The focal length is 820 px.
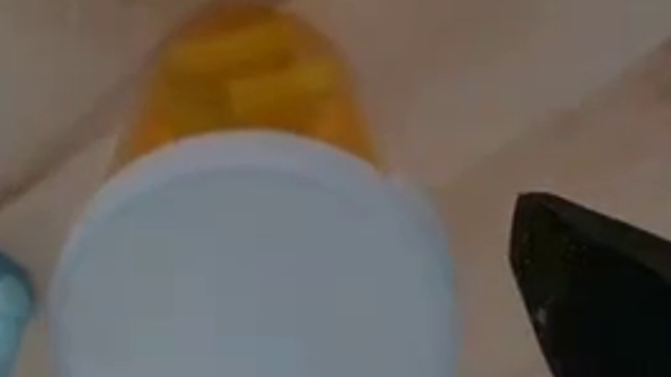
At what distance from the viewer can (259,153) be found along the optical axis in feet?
0.29

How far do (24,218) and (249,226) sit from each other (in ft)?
0.29

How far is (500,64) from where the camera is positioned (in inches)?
6.15

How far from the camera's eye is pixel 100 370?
9.8 cm

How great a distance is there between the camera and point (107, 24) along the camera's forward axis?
14.3 centimetres

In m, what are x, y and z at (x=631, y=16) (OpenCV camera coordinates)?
(0.052, -0.031, 0.154)

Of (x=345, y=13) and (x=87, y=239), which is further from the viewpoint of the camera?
(x=345, y=13)

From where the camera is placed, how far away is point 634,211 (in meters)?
0.17

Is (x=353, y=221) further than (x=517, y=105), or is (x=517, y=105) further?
(x=517, y=105)

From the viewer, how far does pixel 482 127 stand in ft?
0.53

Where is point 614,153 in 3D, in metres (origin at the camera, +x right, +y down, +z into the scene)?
(0.052, -0.007, 0.168)

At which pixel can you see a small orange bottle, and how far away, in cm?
(249, 271), 9.4 cm

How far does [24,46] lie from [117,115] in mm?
22

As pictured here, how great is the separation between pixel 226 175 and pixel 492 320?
0.11 meters

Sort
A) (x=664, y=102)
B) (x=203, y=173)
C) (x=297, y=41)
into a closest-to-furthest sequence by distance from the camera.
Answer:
(x=203, y=173)
(x=297, y=41)
(x=664, y=102)

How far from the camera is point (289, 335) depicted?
98 millimetres

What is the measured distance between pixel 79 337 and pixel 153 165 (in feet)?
0.08

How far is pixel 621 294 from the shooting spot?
92 millimetres
